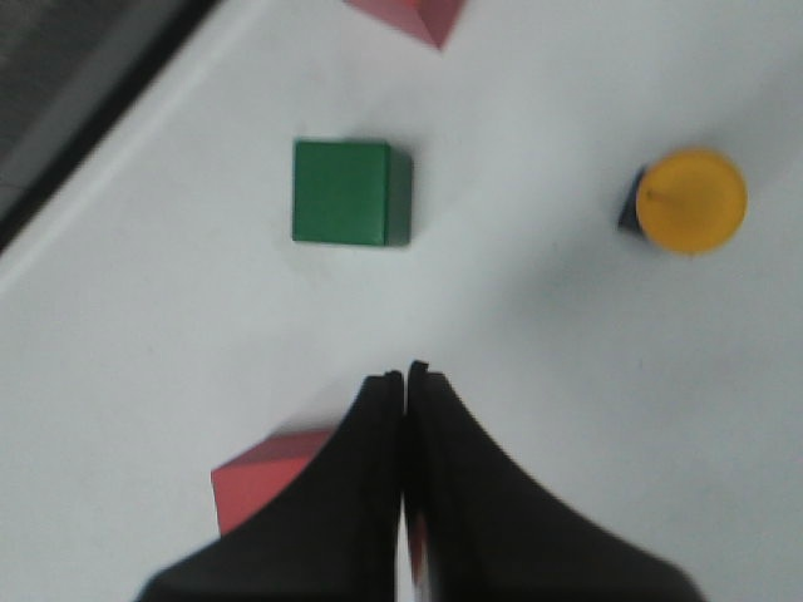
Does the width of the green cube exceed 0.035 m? yep
